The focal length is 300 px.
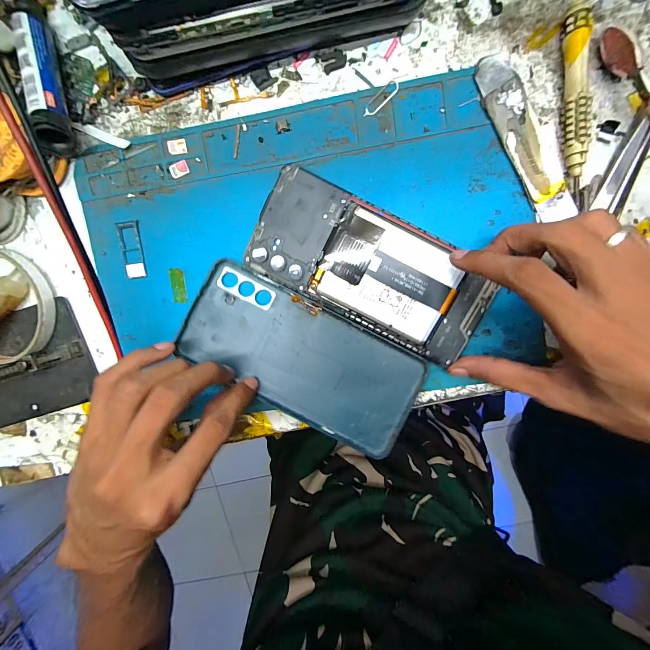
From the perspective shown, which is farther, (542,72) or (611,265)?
(542,72)

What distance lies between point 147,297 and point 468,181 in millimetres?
233

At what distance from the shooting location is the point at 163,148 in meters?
0.201

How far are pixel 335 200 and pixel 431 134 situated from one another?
75 mm

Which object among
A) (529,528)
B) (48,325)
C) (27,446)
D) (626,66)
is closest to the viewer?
(626,66)

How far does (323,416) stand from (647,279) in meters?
0.183

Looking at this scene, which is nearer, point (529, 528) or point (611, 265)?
point (611, 265)

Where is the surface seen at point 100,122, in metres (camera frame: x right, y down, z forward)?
(-0.152, -0.136, 0.204)

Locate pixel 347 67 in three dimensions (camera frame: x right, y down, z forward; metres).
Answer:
(0.014, -0.162, 0.190)

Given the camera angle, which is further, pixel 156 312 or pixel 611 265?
pixel 156 312

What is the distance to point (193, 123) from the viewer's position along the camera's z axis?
0.660 ft

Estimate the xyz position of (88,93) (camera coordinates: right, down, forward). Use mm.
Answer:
(-156, -153, 200)

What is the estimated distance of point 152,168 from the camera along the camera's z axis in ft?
0.673

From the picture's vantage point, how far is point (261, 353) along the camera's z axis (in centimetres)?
20.8

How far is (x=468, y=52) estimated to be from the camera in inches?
7.32

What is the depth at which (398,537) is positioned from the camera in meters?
0.275

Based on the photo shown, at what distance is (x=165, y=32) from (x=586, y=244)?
23.2 cm

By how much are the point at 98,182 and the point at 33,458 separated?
0.734 feet

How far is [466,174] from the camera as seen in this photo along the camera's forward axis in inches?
7.61

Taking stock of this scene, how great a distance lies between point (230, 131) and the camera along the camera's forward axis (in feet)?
0.651

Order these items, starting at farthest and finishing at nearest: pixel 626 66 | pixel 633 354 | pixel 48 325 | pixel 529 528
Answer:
pixel 529 528 > pixel 48 325 > pixel 626 66 > pixel 633 354

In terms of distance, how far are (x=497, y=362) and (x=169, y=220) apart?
0.774 feet

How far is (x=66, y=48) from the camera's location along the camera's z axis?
0.647 ft
